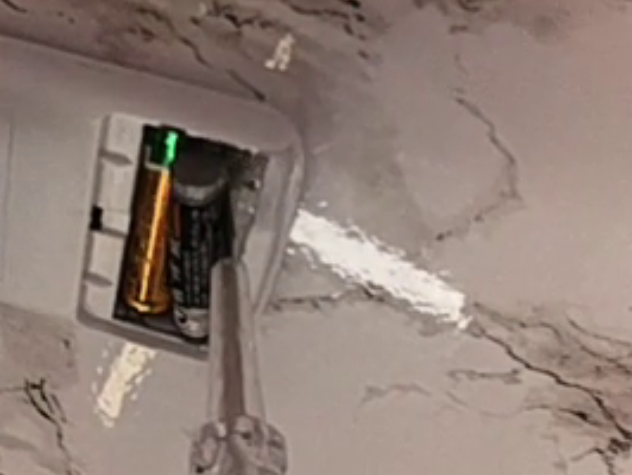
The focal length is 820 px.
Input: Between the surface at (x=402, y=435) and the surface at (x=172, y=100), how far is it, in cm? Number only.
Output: 9.4
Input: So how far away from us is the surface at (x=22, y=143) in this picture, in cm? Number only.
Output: 13.9
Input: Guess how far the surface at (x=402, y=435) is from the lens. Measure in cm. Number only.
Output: 18.3
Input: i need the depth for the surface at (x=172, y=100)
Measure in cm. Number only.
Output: 13.7
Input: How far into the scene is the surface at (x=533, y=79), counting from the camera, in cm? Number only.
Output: 14.1
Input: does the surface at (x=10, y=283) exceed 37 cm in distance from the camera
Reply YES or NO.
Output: NO
